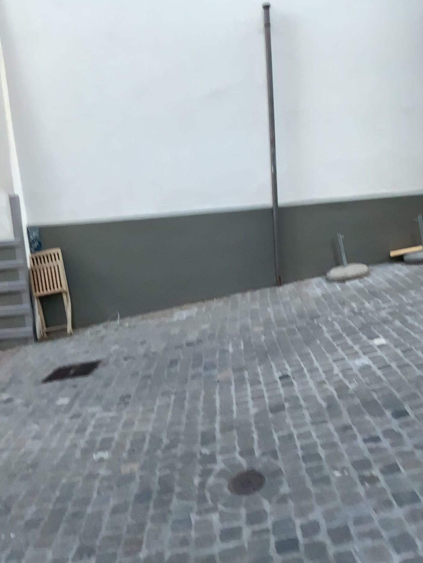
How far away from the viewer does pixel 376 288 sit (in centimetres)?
492

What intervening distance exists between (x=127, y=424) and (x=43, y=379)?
1.68 meters

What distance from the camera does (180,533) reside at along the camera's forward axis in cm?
210

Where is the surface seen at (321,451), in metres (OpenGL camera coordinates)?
(0.55, -0.85, -2.43)

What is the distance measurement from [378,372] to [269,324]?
5.36 ft

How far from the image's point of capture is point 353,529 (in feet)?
6.26

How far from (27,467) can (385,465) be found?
207 cm

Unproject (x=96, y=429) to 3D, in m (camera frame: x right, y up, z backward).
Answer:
(-0.77, -0.99, -3.26)

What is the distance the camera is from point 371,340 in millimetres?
3630

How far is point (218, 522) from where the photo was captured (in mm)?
2116

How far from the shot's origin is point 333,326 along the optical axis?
414 centimetres

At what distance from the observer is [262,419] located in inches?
113

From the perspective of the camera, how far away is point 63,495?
2.58 metres

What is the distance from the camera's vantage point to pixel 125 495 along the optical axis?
2453 mm

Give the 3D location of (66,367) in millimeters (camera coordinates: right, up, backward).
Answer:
(-1427, -849, -4777)

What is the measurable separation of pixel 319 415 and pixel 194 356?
169 centimetres

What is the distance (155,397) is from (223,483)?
128cm

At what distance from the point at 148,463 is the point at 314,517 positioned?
103 centimetres
